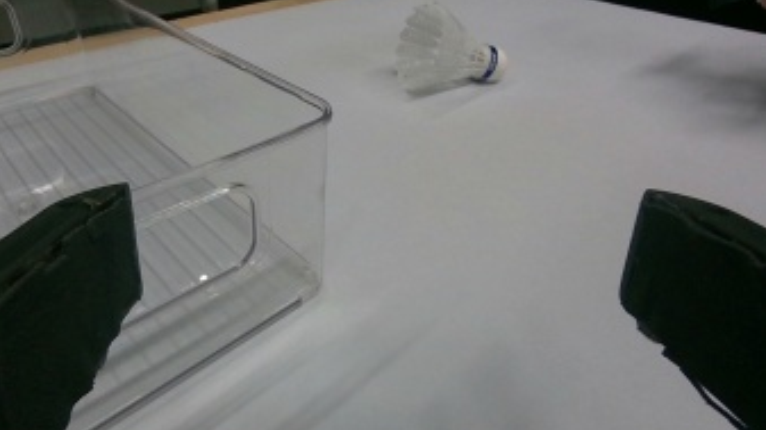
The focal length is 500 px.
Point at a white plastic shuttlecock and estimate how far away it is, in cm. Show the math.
Location: (442, 58)
Endpoints: (442, 8), (454, 84)
Span in pixels = √((454 − 442)² + (84 − 8)²) = 77 px
Physical span ≈ 5.4 cm
Distance from the camera = focal length × physical span ÷ span in pixels = 500 × 5.4 ÷ 77 = 35.1 cm
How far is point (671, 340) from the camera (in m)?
0.077
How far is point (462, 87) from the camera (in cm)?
36.8
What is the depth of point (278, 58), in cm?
40.7
